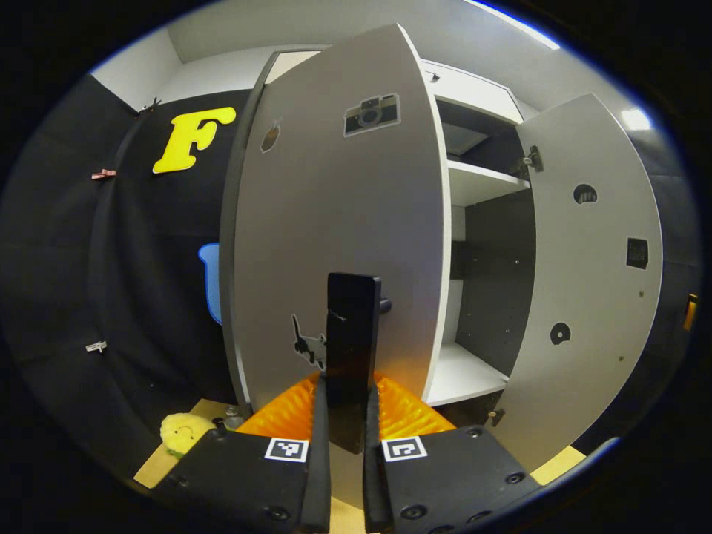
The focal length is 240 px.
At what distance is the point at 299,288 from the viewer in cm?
15.3

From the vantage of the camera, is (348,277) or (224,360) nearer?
(348,277)

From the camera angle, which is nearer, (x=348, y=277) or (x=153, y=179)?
(x=348, y=277)

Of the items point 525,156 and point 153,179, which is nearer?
point 525,156

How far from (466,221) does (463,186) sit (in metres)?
0.090

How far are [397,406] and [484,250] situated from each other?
202 millimetres

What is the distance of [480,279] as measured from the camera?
235 mm

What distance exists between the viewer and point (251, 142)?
0.169m

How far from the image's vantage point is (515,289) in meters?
0.175

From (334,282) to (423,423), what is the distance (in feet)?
0.298

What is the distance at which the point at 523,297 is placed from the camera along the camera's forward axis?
0.163 metres

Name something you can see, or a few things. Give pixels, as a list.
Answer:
- cabinet doors (343, 222)
- yellow plush toy (185, 431)

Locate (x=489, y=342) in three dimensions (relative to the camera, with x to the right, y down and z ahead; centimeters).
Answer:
(13.9, 8.6, 20.5)

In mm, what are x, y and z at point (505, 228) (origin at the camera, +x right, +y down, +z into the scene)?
(143, -42, 191)

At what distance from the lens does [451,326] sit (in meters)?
0.279

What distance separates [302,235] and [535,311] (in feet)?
0.608

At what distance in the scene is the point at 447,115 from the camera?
0.160 meters

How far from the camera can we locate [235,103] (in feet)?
0.883
